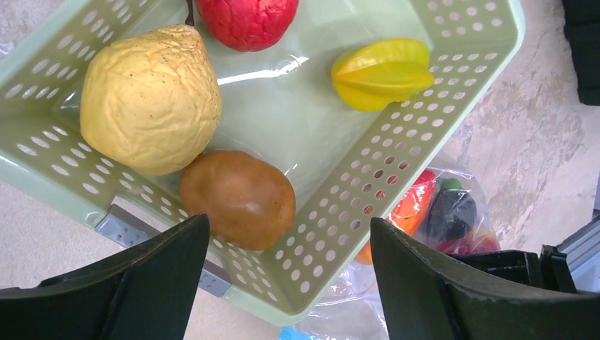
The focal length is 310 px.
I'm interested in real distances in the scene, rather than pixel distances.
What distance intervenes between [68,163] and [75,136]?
1.68 inches

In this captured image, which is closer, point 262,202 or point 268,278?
point 262,202

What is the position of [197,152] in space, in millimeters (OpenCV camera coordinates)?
(-63, -11, 179)

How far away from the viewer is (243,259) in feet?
0.765

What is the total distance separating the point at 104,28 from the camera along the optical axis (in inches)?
6.20

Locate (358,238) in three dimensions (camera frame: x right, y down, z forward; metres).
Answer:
(0.040, 0.049, 0.222)

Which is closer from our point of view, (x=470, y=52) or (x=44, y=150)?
(x=44, y=150)

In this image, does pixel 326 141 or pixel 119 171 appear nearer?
pixel 119 171

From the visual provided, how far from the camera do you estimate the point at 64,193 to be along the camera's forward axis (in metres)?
0.134

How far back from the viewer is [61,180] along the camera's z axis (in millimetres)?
136

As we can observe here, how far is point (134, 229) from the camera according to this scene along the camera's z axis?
15.0cm

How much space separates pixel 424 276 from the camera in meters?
0.082

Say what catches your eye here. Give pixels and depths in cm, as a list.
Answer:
- yellow pear [150,99]: 14.7 cm
- yellow starfruit [382,73]: 22.9 cm
- red fruit [247,18]: 17.6 cm
- brown fruit [237,198]: 19.8 cm

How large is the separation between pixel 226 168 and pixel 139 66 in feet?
0.248

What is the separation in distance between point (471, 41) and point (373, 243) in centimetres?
22.8

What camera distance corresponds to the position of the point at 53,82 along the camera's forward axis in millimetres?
158

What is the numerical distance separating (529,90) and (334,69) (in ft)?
1.071

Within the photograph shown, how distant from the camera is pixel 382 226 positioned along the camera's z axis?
0.127 meters
